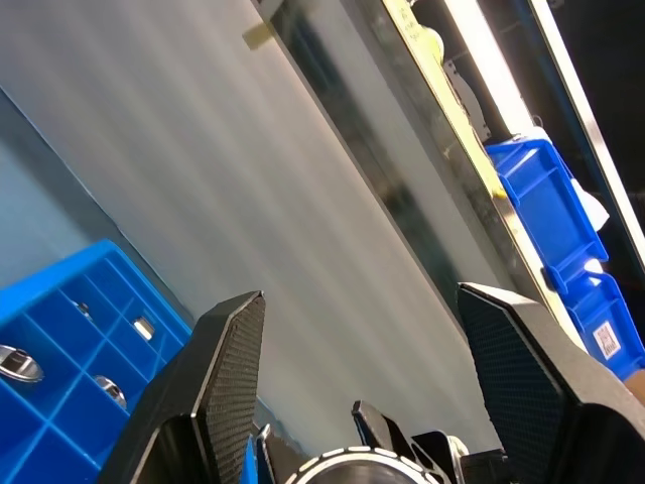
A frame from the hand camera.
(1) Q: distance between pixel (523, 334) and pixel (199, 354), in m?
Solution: approx. 0.062 metres
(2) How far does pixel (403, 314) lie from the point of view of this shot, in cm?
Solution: approx. 79.6 centimetres
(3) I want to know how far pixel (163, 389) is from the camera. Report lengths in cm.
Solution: approx. 6.8 centimetres
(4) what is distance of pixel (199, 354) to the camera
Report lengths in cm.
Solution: approx. 7.4 centimetres
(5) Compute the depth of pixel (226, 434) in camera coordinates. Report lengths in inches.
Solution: approx. 2.9 inches
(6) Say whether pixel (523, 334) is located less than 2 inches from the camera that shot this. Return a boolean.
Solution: false
